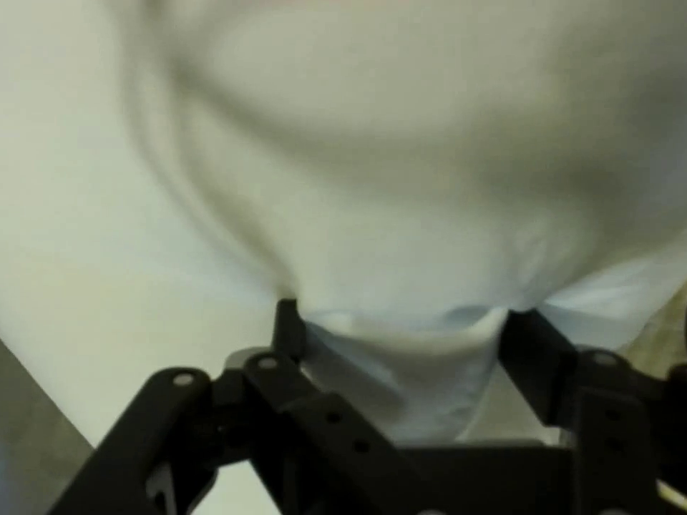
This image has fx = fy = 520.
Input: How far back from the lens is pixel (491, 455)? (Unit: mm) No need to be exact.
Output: The depth of pixel (491, 455) is 95 mm.
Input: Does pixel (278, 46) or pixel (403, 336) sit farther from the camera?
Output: Measured from the camera, the farther of pixel (278, 46) and pixel (403, 336) is pixel (403, 336).
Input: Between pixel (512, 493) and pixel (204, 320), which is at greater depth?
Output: Between pixel (512, 493) and pixel (204, 320), the more distant from the lens is pixel (204, 320).
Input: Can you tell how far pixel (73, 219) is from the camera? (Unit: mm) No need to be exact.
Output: From where the picture was taken, pixel (73, 219) is about 175 mm away.
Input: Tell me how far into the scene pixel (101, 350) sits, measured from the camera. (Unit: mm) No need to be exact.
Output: The depth of pixel (101, 350) is 200 mm.
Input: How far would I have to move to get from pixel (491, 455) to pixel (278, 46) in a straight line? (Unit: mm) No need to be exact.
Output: The estimated distance from pixel (278, 46) to pixel (491, 455) is 99 mm.
